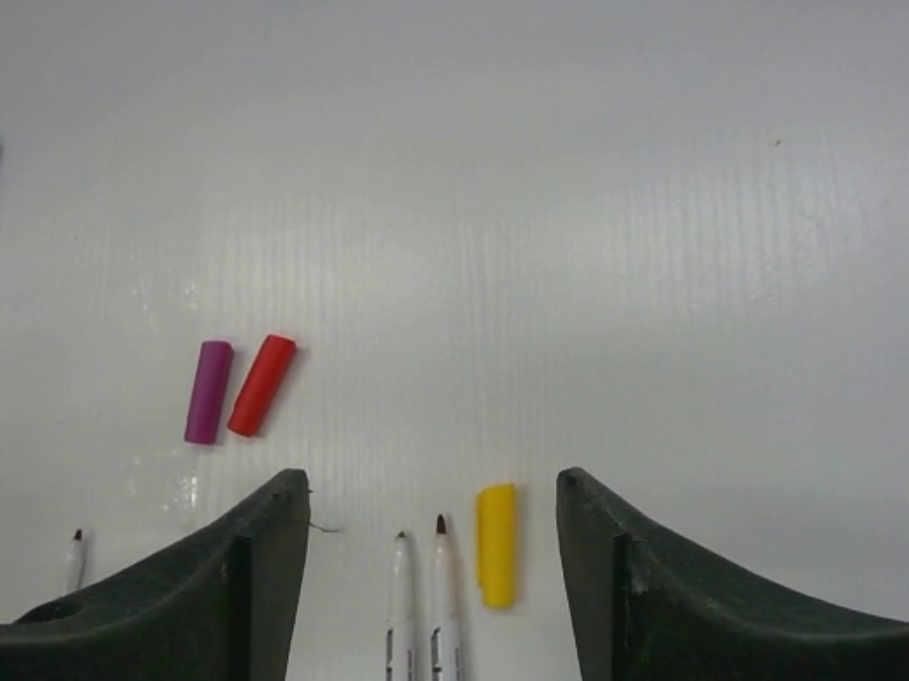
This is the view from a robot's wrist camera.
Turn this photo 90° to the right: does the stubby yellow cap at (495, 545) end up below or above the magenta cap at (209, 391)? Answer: below
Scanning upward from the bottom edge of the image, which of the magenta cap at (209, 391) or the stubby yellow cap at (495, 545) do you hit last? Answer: the magenta cap
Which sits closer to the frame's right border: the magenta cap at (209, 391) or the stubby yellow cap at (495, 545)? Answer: the stubby yellow cap
